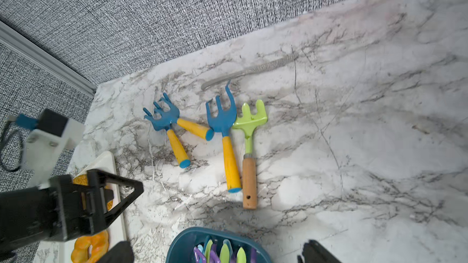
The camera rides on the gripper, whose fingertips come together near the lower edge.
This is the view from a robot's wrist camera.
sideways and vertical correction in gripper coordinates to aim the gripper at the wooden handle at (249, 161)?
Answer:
right: 55 millimeters, then down: 70 millimeters
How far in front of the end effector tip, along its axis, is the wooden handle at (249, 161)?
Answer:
215 millimeters
